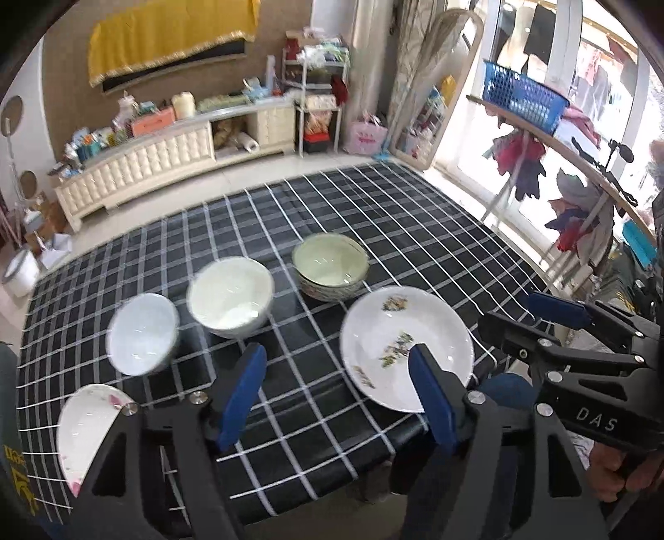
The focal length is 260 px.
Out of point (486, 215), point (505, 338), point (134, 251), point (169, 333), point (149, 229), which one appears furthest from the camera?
point (486, 215)

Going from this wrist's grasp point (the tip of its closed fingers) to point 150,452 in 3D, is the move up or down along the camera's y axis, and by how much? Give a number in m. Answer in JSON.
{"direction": "down", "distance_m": 0.023}

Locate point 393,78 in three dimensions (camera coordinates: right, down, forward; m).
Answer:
(0.427, -1.475, 1.413)

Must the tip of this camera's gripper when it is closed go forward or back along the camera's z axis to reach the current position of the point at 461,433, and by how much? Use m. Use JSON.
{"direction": "back", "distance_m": 0.070}

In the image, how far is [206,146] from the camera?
4.063ft

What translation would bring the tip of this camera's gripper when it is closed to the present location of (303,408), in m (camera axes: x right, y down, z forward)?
(-0.034, 0.107, 0.121)

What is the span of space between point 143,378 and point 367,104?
1934 mm

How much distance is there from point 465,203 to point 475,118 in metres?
0.638

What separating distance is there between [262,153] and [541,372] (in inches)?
69.16

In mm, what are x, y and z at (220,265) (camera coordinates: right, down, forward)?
(-148, -17, 305)

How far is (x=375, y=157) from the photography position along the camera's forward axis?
1680 mm

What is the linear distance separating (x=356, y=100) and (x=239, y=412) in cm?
189.0

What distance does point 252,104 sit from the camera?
121.9cm

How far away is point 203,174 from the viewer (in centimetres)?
137.0

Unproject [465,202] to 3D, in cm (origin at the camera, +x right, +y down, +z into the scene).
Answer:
(83.7, -49.0, 143.8)

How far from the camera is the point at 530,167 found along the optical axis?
0.594m

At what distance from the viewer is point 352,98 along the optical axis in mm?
1444

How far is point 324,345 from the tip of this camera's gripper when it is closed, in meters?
0.182

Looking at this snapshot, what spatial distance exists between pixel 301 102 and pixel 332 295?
152.8 cm

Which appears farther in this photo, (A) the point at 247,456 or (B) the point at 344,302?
(B) the point at 344,302

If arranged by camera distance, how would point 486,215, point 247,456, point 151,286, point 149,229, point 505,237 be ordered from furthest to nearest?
point 505,237 → point 486,215 → point 149,229 → point 151,286 → point 247,456

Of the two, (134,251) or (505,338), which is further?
(134,251)

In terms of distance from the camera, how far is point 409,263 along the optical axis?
41.4 centimetres

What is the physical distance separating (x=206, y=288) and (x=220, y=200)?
0.279 m

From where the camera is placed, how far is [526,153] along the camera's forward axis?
0.557m

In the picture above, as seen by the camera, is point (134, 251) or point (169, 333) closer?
point (169, 333)

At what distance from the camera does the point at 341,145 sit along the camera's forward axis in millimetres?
1715
